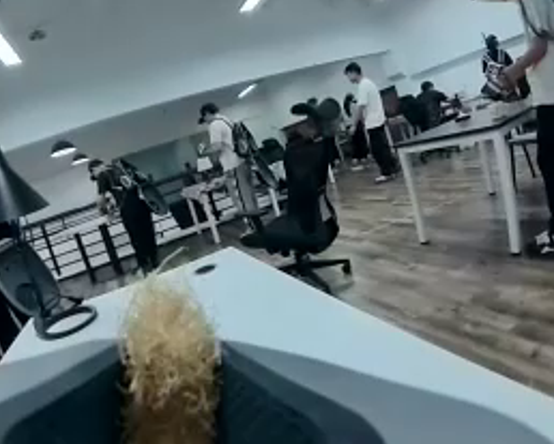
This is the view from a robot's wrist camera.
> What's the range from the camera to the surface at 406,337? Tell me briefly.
Around 38 centimeters.
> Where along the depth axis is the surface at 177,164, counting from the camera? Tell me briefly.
Looks like 549 centimeters.
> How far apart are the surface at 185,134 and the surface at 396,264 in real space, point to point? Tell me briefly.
Approximately 452 centimeters.
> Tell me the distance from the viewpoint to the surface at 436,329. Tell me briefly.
Approximately 157 centimeters.
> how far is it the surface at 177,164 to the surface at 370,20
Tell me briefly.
Estimated: 471 centimeters.
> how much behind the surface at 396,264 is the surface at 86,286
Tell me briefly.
Around 113 centimeters, I think.
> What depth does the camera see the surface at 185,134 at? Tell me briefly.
559 centimeters, roughly.
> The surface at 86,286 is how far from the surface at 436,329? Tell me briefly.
About 357 centimeters apart.
